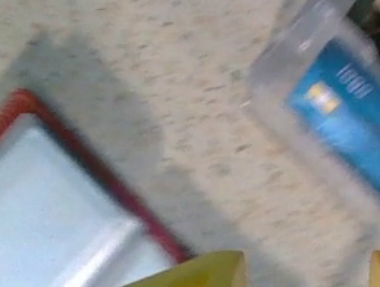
How far are pixel x=128, y=121 and pixel x=230, y=222 from each other? I need it in inches.
2.4
what is distance between pixel x=342, y=283 and pixel x=91, y=249
I need it in inches.
4.0
How far does pixel x=91, y=249 lie from the point of view of this shot? I need it in inches.
9.9
In this picture, how far from the camera is pixel x=230, y=222? I need it in inches.
9.5
Looking at this photo, what's the depth of pixel x=218, y=213? I need it in inches.
9.6
What's the range from the camera to pixel x=128, y=121? I need it in inches.
10.0
